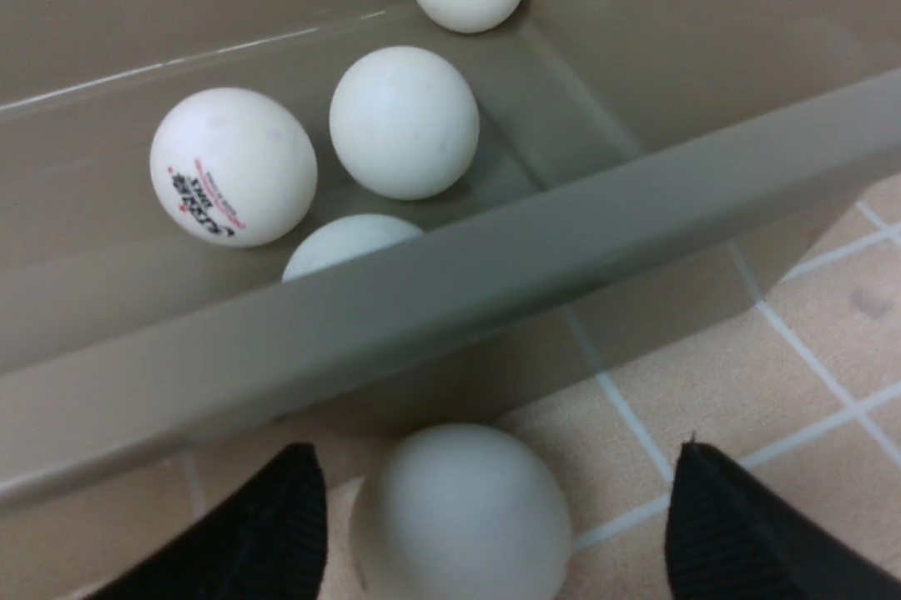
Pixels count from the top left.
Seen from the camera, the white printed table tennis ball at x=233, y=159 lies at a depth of 181 mm.
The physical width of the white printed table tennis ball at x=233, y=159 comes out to 39 mm.
